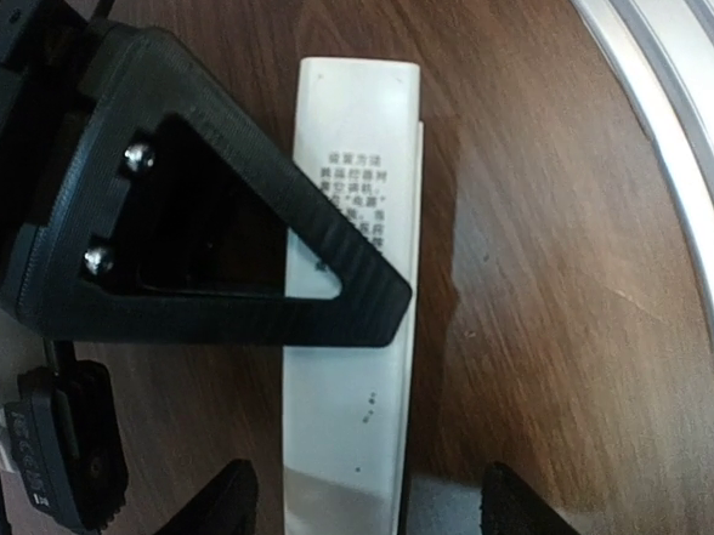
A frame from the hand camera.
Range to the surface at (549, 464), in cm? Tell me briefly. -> The distance between the lens and the surface at (549, 464) is 10.3 cm.
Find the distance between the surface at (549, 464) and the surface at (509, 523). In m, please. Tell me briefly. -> The surface at (549, 464) and the surface at (509, 523) sit about 0.042 m from each other.
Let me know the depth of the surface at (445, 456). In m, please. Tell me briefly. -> The distance from the camera to the surface at (445, 456) is 0.114 m.
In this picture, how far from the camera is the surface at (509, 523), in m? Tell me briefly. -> The distance from the camera to the surface at (509, 523) is 0.070 m.
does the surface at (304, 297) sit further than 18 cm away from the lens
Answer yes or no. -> No
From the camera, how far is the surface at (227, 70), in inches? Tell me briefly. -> The surface at (227, 70) sits 5.7 in from the camera.
